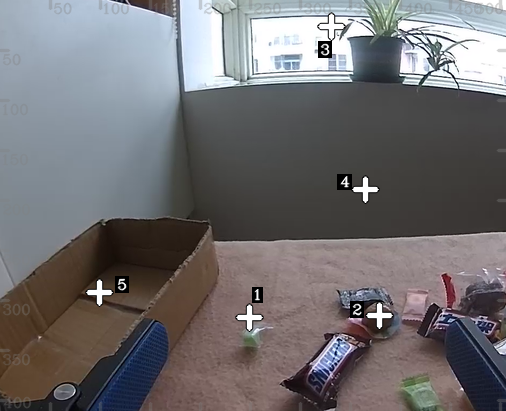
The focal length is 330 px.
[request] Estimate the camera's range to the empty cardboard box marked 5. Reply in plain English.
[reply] It's 34.4 cm away.
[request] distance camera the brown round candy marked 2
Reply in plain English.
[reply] I'd estimate 25.9 cm.
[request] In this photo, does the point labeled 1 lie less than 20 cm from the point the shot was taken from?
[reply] No
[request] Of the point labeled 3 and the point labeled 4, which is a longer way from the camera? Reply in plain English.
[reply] The more distant is the point labeled 3.
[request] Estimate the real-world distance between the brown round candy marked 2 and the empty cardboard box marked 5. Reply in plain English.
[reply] ~30.0 cm
